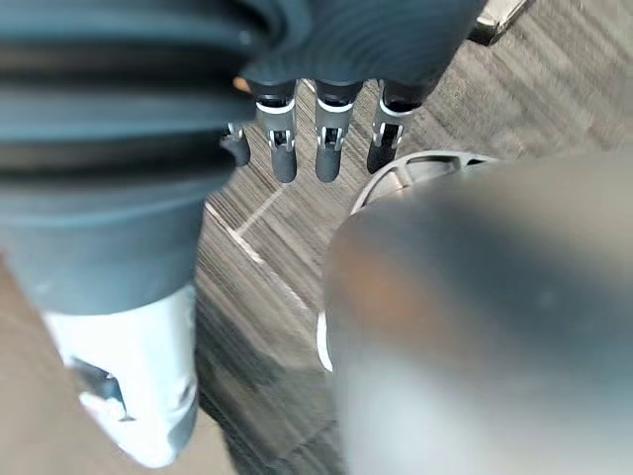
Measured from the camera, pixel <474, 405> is 65 millimeters away.
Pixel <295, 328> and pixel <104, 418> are 578 millimeters apart.
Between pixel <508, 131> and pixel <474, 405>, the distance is 647 millimeters.
